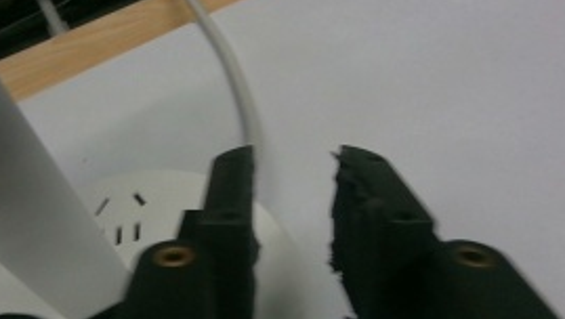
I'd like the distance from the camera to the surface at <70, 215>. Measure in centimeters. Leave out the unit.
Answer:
9.9
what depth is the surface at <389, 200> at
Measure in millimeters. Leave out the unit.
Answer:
83
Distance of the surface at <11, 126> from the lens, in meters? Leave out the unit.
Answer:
0.082
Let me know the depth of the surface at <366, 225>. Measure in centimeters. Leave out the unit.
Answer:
8.2
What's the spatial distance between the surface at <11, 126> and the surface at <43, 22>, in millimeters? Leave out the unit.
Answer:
1759
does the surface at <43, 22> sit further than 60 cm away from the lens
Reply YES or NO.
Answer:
YES
